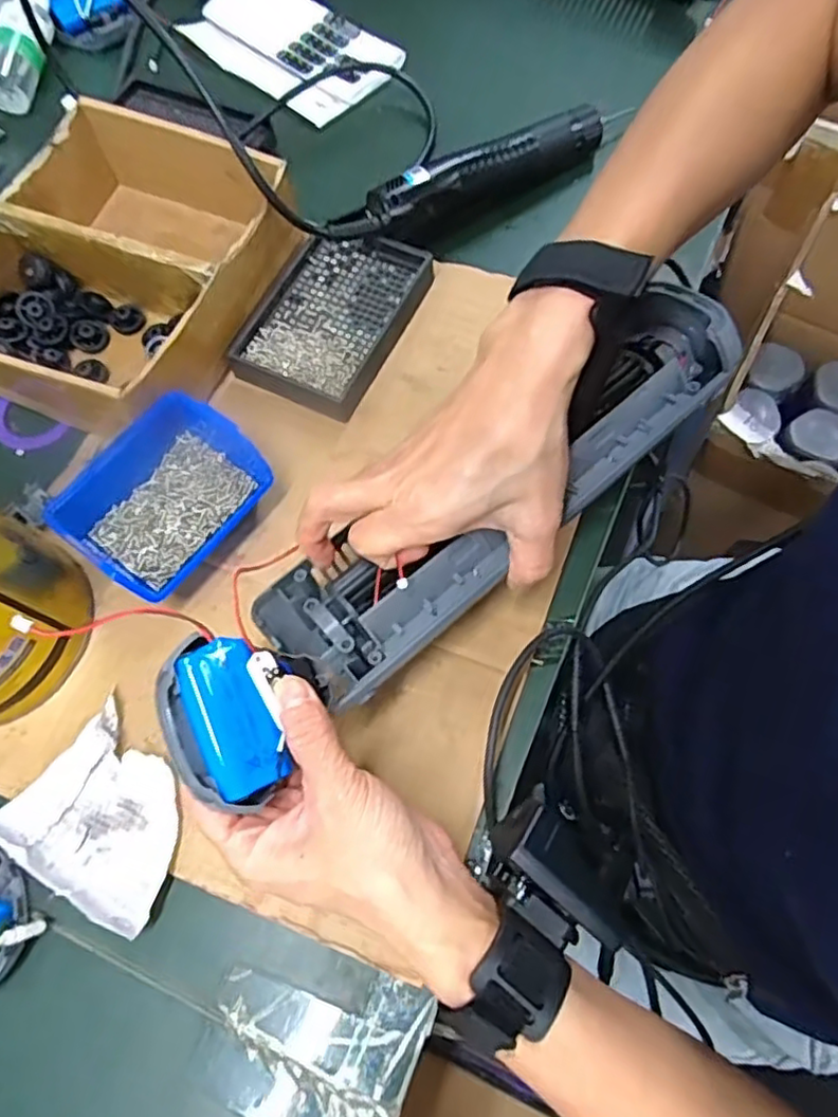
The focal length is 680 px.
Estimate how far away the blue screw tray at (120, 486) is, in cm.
41.5
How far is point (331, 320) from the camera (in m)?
0.463
